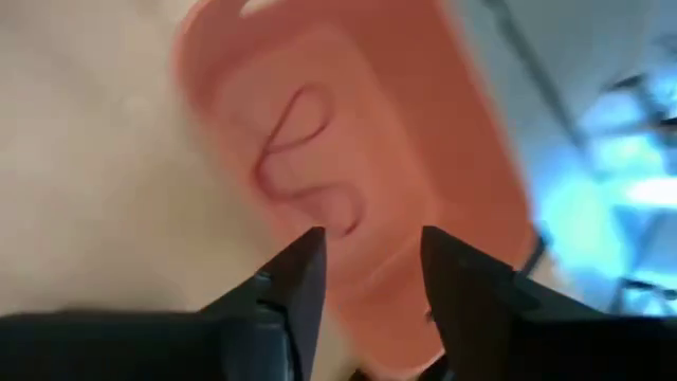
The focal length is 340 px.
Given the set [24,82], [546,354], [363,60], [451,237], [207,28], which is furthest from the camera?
[363,60]

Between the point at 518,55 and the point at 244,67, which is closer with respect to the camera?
the point at 244,67

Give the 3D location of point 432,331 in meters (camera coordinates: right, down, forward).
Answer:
(0.055, 0.083, 0.201)

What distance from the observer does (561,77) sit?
5.638 feet

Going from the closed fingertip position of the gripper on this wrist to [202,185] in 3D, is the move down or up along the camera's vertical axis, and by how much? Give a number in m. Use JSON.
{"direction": "up", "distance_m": 0.021}

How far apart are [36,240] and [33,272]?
16 mm

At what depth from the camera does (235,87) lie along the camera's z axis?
0.22 meters

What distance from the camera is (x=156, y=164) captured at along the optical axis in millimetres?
200

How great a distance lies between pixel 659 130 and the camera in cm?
209.9

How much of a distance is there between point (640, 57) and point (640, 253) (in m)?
1.16

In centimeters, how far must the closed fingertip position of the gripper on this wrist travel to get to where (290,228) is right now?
13.2

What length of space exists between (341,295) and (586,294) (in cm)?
215.1

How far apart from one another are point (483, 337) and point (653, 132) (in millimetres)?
2782

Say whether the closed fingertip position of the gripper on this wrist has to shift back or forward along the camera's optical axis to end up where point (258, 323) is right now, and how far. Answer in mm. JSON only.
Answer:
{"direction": "back", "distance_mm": 55}

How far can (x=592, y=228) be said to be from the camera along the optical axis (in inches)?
73.37

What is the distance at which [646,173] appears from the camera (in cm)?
207.3

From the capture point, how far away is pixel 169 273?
7.99 inches

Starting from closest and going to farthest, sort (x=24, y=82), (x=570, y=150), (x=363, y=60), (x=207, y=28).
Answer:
1. (x=207, y=28)
2. (x=24, y=82)
3. (x=363, y=60)
4. (x=570, y=150)

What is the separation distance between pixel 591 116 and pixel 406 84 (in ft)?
6.88

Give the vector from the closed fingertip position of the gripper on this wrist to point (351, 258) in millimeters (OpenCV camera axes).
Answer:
(0, 32, 142)

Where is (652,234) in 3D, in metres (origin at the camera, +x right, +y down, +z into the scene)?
(1.937, 0.278, 2.104)

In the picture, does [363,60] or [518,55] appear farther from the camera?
[518,55]

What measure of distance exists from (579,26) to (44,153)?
89.49 inches

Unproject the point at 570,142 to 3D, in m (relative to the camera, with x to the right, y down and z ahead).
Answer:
(1.201, -0.242, 1.760)

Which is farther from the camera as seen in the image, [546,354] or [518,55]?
[518,55]

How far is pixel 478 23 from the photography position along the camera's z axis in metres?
1.46

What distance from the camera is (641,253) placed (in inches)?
80.98
